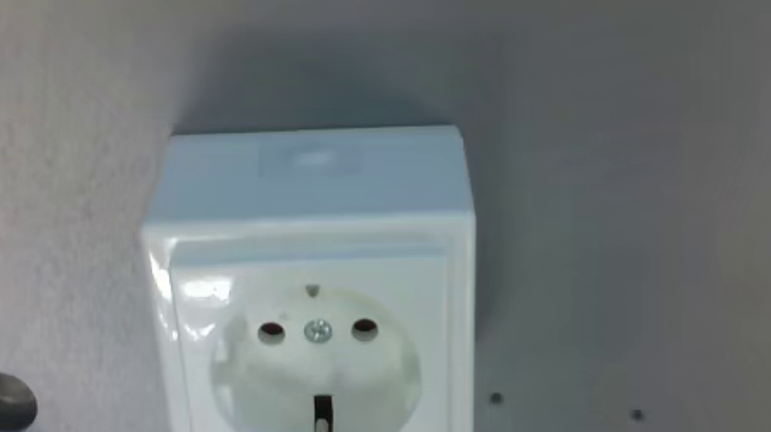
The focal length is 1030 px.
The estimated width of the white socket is 60 millimeters.
